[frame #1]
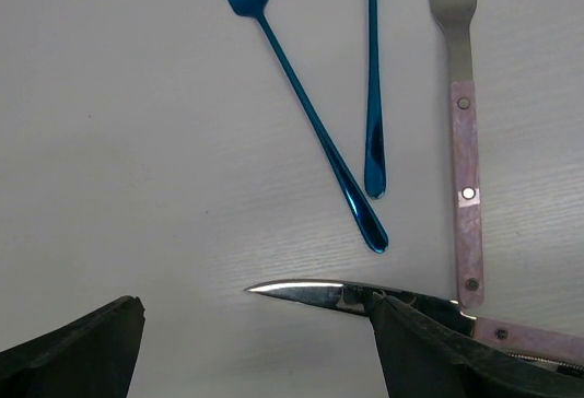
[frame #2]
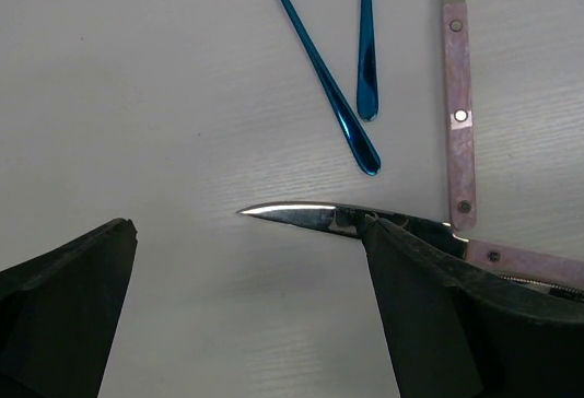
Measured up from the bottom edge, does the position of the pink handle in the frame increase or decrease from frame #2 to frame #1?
decrease
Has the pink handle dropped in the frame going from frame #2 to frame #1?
yes
